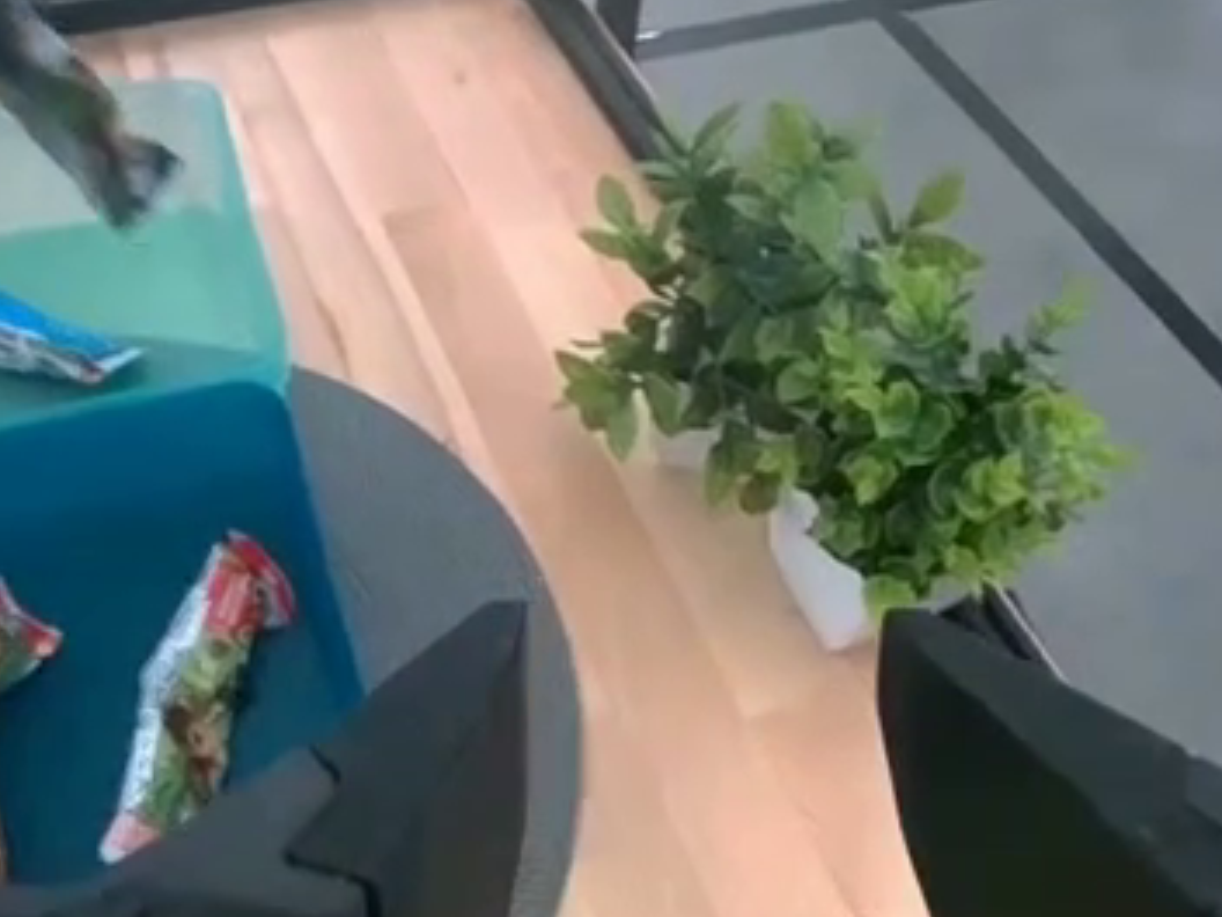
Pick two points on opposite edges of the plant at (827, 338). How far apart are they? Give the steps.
Physical size: about 21.6 cm
Edge pixels: (600, 198), (1091, 500)
Apparent size = sqrt((1091 - 600)^2 + (500 - 198)^2) = 576 px
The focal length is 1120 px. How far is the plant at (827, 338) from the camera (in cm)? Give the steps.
Depth = focal length * physical size / apparent size = 1120 * 21.6 / 576 = 42.0 cm
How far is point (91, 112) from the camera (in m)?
0.374
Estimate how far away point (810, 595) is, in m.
0.454
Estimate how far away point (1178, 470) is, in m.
1.687
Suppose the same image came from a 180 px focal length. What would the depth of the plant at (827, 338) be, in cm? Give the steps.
Depth = focal length * physical size / apparent size = 180 * 21.6 / 576 = 6.8 cm
